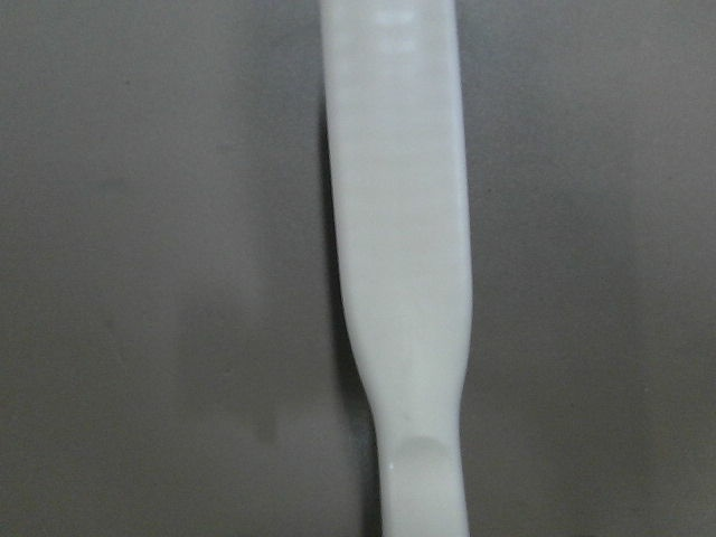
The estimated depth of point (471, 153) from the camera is 0.205 metres.
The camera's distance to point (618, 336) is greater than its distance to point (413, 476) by 0.047 metres.
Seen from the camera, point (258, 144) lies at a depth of 0.209 metres.
